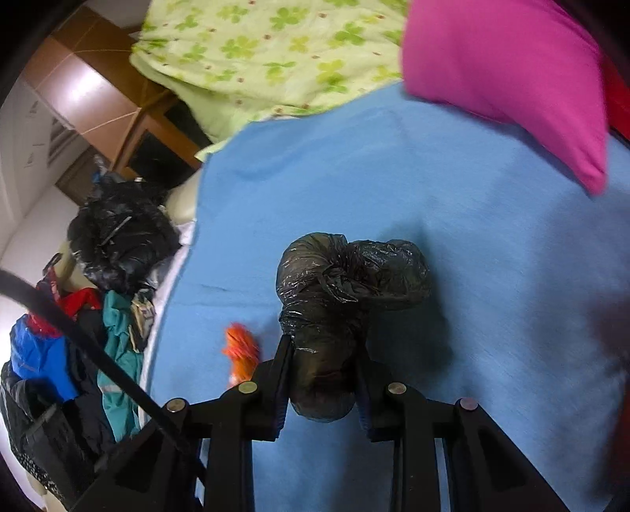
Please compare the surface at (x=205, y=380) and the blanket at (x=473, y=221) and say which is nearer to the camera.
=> The blanket at (x=473, y=221).
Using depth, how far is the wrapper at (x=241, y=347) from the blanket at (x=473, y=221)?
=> 22.8 cm.
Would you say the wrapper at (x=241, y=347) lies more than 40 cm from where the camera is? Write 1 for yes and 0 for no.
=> 0
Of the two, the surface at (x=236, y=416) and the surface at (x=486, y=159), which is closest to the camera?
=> The surface at (x=236, y=416).
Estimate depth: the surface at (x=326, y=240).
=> 12.2 cm.
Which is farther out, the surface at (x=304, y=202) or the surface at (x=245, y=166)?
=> The surface at (x=245, y=166).
